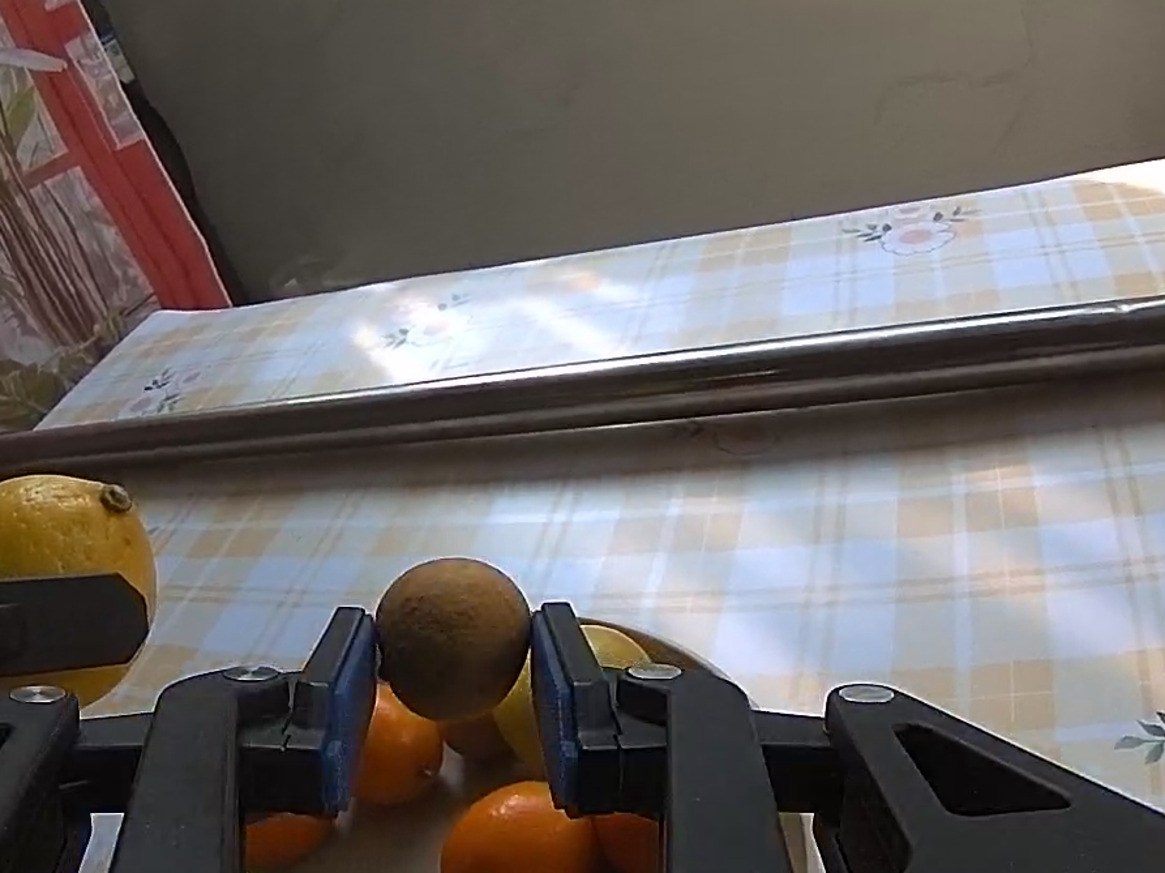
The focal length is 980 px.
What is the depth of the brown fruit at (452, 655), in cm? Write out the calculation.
Real span ≈ 2.3 cm
Edge pixels: (452, 559), (452, 720)
Span in the image = 720 − 559 = 161 px
Distance = focal length × real span ÷ span in the image = 980 × 2.3 ÷ 161 = 14.0 cm
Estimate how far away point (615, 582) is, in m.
0.34
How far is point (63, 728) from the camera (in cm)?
8.4
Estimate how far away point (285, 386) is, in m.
0.57
